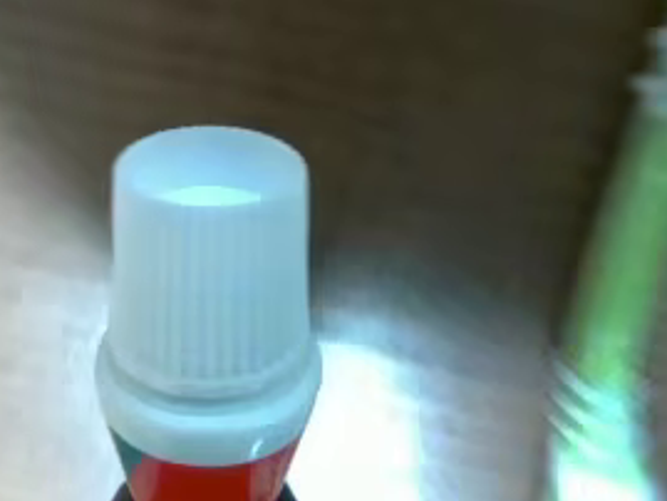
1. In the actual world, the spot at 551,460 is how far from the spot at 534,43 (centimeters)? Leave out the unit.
5.7
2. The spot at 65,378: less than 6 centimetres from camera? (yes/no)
no
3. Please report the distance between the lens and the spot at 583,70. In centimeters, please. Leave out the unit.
8.6
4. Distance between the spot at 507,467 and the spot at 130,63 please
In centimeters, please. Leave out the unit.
7.3
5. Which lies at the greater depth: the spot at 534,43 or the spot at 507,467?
spot at 507,467
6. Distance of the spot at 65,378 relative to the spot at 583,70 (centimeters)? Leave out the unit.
7.4
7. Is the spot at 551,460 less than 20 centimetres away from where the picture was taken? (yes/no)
yes
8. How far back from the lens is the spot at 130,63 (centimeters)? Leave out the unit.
8.5
